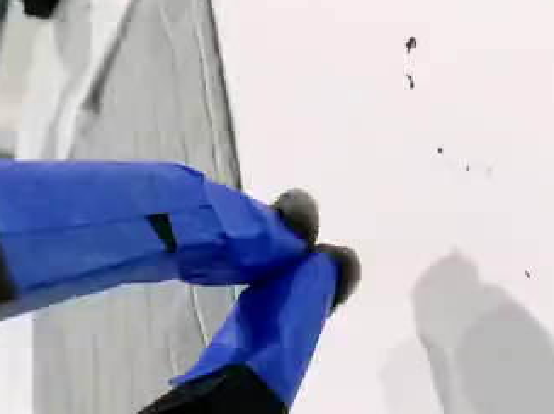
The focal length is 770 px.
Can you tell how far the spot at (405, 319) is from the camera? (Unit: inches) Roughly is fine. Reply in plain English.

Seen from the camera, the spot at (405, 319) lies at a depth of 6 inches.

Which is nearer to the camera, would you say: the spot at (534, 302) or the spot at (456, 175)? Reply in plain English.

Between the spot at (534, 302) and the spot at (456, 175), the one that comes first in depth is the spot at (534, 302).

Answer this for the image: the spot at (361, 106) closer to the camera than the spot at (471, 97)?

no

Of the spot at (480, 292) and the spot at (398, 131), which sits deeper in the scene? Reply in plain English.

Between the spot at (480, 292) and the spot at (398, 131), the object deeper in the scene is the spot at (398, 131).

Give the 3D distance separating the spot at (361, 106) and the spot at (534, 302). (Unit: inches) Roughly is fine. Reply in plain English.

The Euclidean distance from the spot at (361, 106) to the spot at (534, 302) measures 3 inches.

